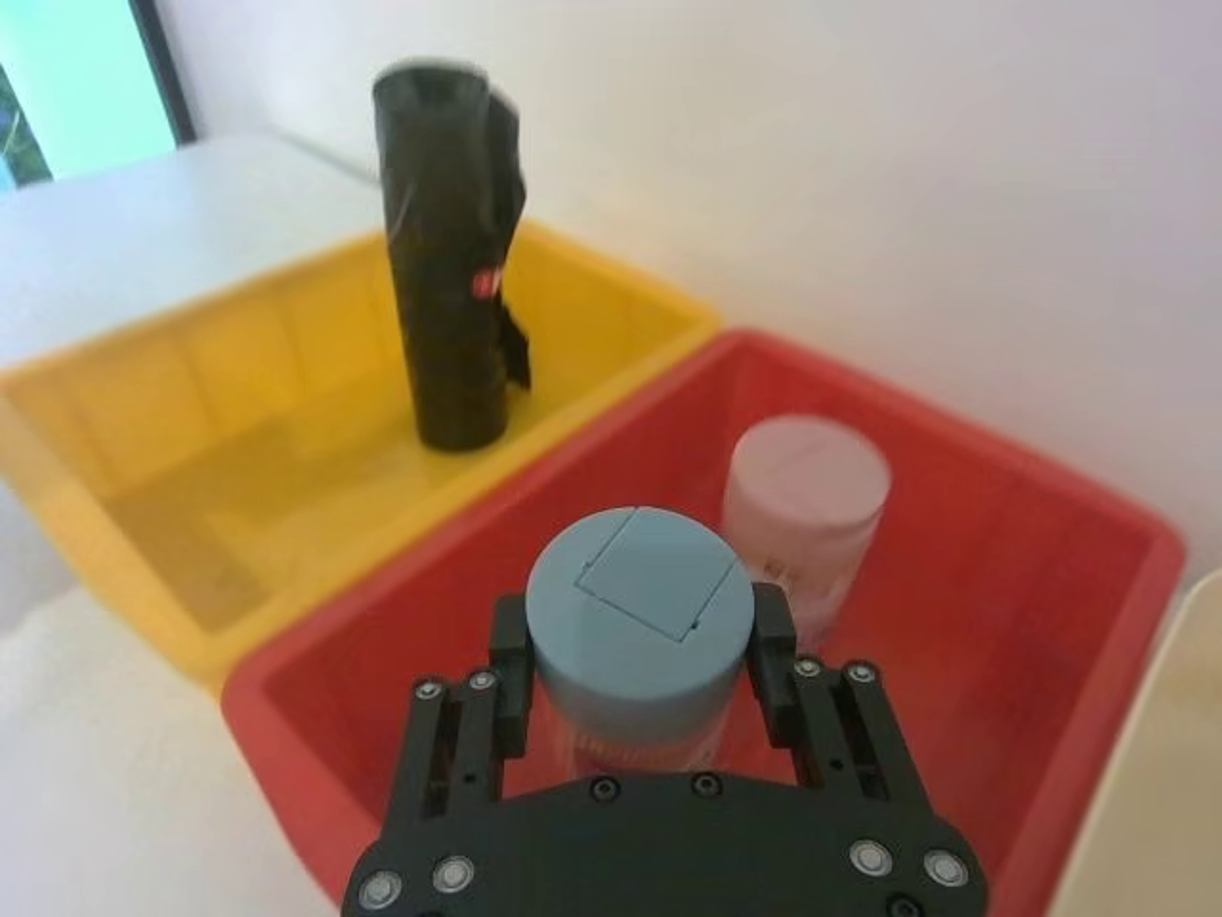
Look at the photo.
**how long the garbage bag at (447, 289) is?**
That's around 162 millimeters.

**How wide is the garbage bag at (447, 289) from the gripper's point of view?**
Close to 46 millimeters.

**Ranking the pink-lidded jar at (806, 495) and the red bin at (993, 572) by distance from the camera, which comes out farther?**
The red bin is more distant.

